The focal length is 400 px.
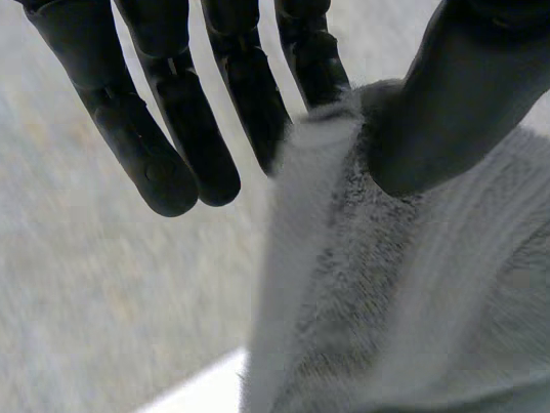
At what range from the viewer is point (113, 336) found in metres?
0.588

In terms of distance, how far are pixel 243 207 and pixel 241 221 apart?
0.023m

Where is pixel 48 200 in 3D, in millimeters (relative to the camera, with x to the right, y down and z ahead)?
(-321, -9, 575)

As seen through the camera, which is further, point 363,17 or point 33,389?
point 363,17

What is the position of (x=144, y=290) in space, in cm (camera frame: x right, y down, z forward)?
(-19.4, 12.6, 60.3)

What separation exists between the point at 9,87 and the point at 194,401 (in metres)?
0.507

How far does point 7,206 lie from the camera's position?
0.561 m

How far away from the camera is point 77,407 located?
1.874 feet

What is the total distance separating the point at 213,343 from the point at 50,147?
376 mm

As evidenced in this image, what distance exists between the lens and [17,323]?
557 mm

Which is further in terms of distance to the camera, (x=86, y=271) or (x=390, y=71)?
(x=390, y=71)

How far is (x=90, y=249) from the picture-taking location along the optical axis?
586mm

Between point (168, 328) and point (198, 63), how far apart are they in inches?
16.36

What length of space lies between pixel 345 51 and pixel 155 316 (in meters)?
0.547

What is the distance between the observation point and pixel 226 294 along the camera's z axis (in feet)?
2.084

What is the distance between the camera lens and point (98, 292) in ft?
1.923

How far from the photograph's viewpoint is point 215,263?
633 mm

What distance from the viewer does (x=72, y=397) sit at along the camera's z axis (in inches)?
22.44

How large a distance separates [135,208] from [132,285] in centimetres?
11.4

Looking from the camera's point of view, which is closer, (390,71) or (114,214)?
(114,214)

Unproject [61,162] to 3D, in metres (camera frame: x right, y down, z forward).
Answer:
(-0.305, -0.063, 0.581)
